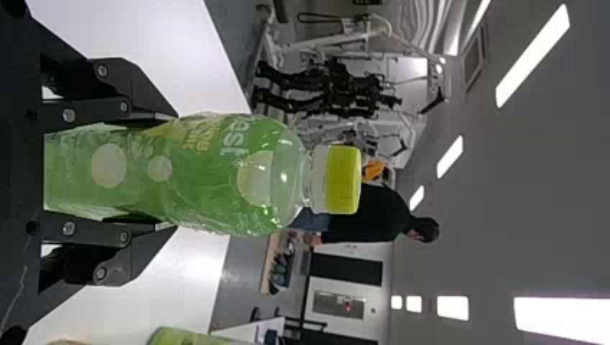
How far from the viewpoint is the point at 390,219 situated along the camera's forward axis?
2320mm

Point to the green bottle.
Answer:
(216, 173)

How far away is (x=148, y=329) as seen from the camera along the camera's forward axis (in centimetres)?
31.2

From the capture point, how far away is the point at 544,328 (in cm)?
254.4
